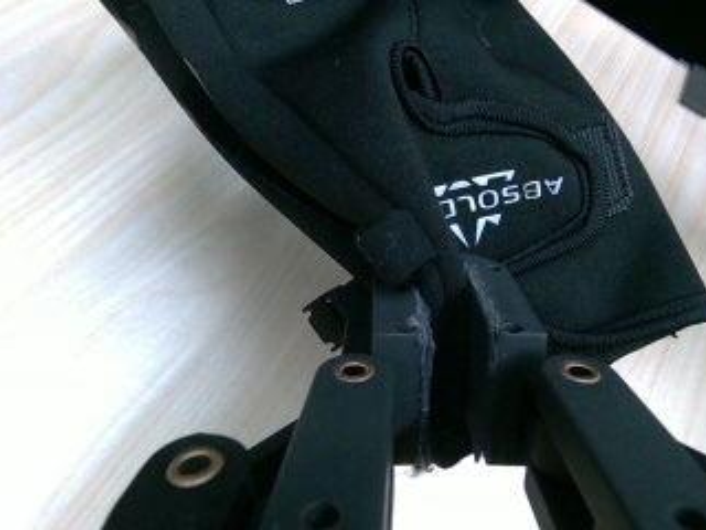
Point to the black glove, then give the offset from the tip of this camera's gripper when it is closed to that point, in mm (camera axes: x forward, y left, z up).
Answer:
(457,122), offset (-19, -1, 36)

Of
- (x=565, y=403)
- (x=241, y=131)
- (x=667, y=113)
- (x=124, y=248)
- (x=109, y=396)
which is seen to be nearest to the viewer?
(x=565, y=403)

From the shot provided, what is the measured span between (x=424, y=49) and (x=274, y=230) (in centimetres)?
13.1

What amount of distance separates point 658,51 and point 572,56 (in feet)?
0.25

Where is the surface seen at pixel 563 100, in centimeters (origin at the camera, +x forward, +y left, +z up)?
(9.8, -4.5, 3.5)

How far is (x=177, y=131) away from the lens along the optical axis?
22.7 centimetres

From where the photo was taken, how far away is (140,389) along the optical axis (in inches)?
7.06

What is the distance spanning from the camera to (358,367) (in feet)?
0.24

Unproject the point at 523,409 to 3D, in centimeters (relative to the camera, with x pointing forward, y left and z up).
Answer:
(7.6, -2.8, -2.4)

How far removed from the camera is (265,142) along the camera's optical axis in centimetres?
8.8

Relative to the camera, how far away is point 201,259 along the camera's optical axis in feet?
0.67

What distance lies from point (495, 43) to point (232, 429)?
0.15 m

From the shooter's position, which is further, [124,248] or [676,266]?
[124,248]

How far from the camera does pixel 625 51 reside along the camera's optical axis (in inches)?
12.18

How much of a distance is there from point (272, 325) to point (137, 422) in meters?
0.06

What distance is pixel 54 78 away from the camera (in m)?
0.23

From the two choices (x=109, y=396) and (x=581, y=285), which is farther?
(x=109, y=396)

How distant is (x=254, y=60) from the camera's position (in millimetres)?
89
